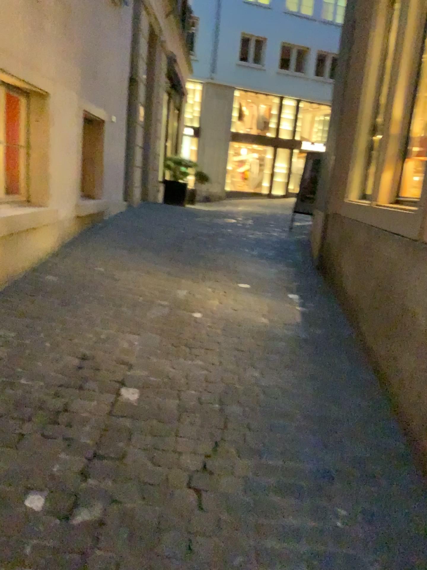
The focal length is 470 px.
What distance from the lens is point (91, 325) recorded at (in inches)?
126

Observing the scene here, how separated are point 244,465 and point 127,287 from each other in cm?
231

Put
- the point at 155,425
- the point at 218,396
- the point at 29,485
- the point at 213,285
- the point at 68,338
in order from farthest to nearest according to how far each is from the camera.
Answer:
1. the point at 213,285
2. the point at 68,338
3. the point at 218,396
4. the point at 155,425
5. the point at 29,485

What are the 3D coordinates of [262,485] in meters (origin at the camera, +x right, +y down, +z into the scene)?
(0.20, 0.81, 1.87)

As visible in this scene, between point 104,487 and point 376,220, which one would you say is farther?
point 376,220

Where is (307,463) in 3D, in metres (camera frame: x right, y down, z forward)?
(0.40, 0.78, 2.00)

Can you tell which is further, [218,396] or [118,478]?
[218,396]

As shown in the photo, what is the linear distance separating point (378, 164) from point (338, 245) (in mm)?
916

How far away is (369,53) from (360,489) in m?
3.95

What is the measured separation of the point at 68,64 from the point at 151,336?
331 centimetres

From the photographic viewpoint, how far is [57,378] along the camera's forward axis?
2502mm

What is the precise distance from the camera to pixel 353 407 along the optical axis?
96.3 inches

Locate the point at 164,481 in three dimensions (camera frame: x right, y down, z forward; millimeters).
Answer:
(-188, 791, 1857)

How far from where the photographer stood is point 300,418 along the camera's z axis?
2318 mm

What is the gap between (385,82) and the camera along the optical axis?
154 inches

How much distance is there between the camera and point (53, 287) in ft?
12.4

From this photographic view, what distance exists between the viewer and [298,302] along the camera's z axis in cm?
398

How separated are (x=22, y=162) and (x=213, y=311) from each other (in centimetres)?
240

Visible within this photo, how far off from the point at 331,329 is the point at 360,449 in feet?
4.62

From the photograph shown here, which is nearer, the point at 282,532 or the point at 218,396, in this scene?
the point at 282,532

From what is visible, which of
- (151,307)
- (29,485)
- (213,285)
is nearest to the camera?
(29,485)

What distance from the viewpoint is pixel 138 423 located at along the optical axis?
2.20 m

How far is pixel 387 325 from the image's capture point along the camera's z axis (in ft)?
8.48
